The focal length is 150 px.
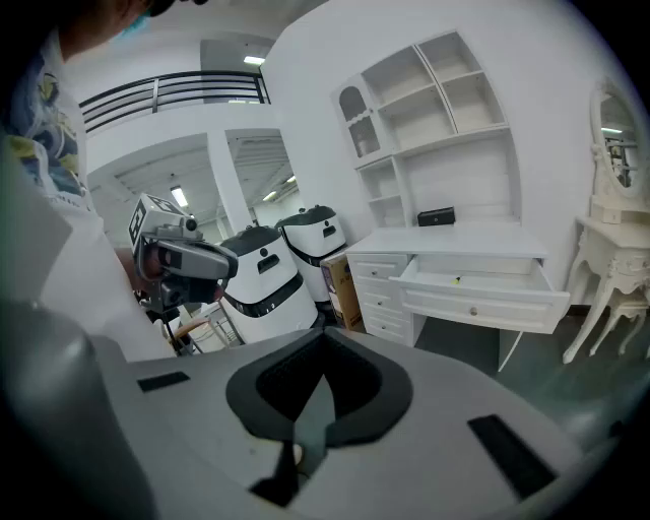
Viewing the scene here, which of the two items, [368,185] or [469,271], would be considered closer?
[469,271]

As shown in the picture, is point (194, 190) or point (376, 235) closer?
point (376, 235)

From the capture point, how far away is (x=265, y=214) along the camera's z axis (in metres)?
5.130

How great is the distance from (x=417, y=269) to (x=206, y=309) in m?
2.005

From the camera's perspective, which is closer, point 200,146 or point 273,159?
point 200,146

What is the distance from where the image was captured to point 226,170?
1340 millimetres

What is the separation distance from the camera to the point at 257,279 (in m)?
0.815

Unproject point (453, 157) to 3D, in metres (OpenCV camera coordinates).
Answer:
(0.783, -0.616, 0.689)

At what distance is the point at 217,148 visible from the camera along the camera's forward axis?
4.039 feet

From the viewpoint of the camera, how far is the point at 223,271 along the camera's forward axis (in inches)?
5.50

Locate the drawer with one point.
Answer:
[478,288]

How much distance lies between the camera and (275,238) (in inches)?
37.48

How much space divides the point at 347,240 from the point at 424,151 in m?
1.085

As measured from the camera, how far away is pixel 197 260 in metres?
0.132

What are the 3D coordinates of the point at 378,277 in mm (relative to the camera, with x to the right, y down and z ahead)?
(284, 113, 821)

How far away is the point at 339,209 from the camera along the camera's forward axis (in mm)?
1564

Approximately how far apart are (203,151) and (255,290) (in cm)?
235.2

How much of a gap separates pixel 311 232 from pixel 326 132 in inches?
39.36
